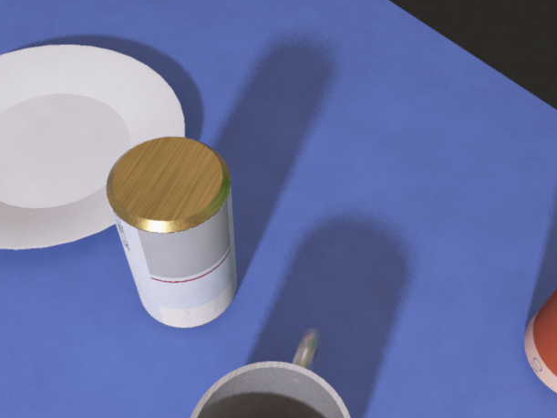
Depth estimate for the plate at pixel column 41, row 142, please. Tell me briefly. Depth: 20.0 inches.
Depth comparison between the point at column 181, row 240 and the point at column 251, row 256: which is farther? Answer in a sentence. The farther one is the point at column 251, row 256.
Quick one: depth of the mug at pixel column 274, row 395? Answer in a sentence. The camera is 13.9 inches from the mug at pixel column 274, row 395.
